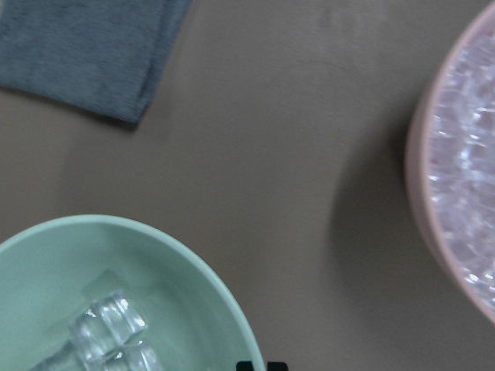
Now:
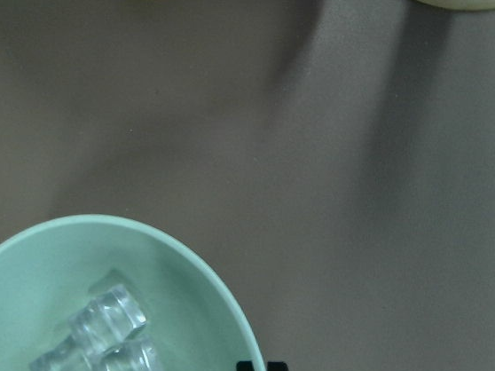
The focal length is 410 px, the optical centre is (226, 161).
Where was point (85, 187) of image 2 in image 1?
out of view
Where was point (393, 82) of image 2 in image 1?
out of view
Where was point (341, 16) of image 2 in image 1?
out of view
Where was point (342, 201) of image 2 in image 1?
out of view
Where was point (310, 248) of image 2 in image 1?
out of view
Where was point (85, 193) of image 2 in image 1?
out of view
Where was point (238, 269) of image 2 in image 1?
out of view
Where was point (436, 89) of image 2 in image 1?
out of view
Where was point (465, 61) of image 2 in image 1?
out of view
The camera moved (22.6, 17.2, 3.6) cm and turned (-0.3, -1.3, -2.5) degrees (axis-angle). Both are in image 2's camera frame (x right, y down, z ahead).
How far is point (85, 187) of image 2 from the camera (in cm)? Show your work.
Same point in image 1: out of view, so can't triangulate
Depth ≈ 23.1 cm
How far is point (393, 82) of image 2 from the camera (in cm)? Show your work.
Same point in image 1: out of view, so can't triangulate
Depth ≈ 22.4 cm
